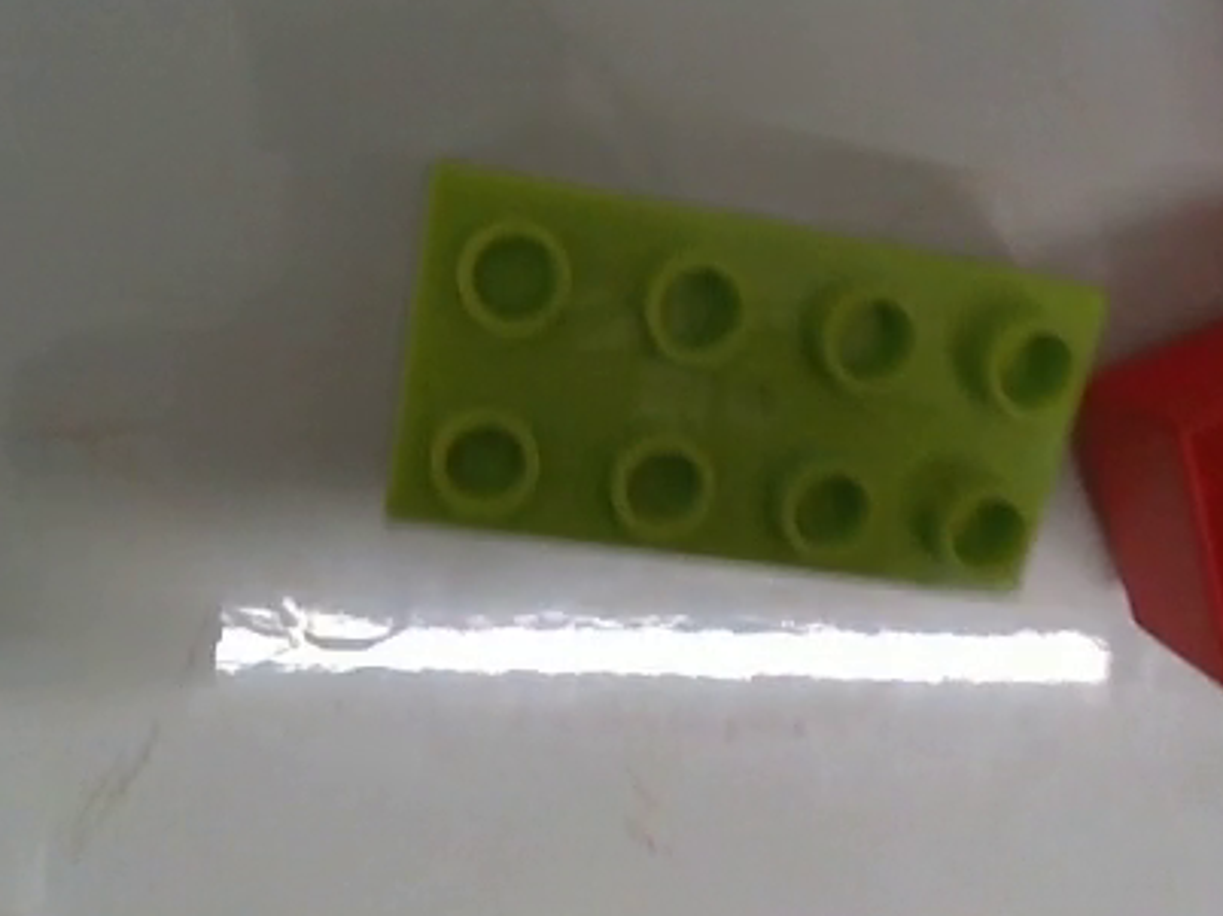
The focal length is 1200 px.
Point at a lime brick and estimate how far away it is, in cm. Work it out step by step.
Pixel: (737, 381)
Edge pixels: (406, 337), (1064, 439)
Apparent size = √((1064 - 406)² + (439 - 337)²) = 666 px
True size ≈ 6.2 cm
Distance from the camera = focal length · true size / apparent size = 1200 · 6.2 / 666 = 11.2 cm
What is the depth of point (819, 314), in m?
0.10
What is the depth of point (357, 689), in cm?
13.2
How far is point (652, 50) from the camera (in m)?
0.12
